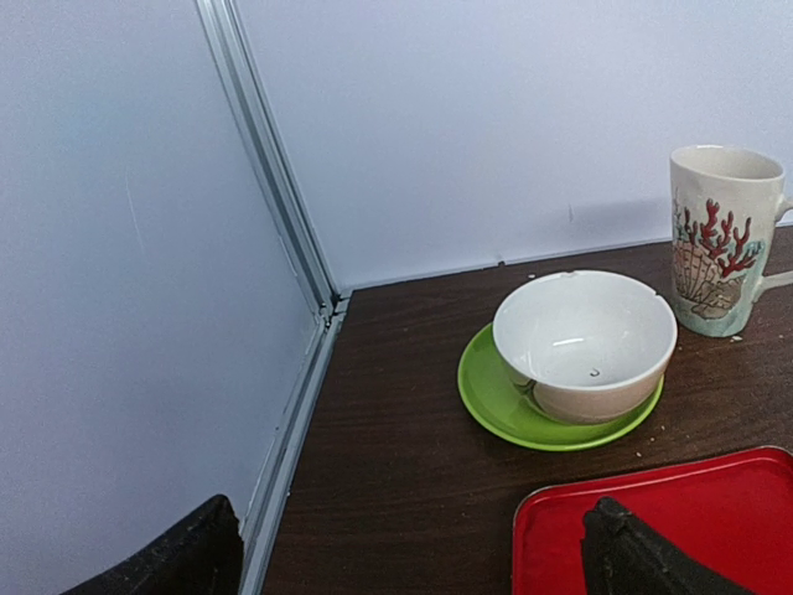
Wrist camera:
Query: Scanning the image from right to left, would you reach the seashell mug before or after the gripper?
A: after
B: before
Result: B
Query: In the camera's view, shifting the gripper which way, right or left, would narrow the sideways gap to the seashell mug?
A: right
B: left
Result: A
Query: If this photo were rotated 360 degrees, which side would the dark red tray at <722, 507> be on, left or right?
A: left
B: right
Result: B
